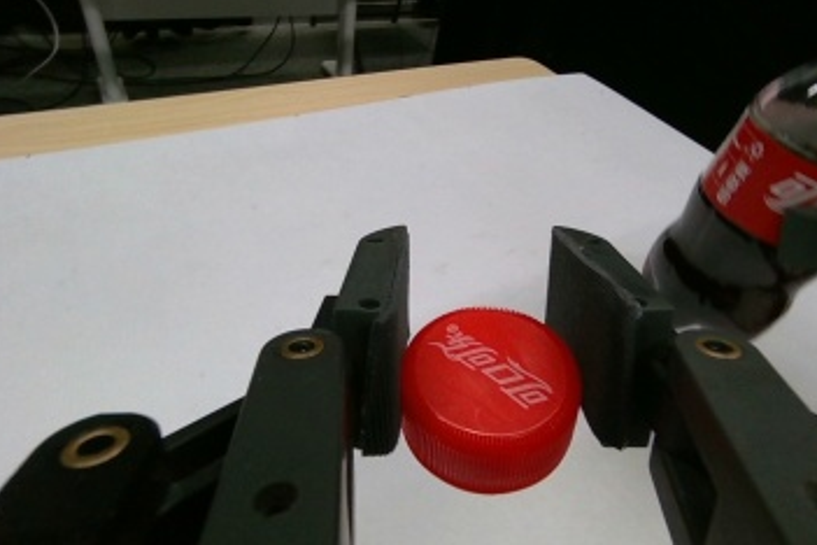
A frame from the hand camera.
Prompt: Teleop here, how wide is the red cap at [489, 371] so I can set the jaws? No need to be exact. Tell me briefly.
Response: The physical width of the red cap at [489, 371] comes out to 0.03 m.

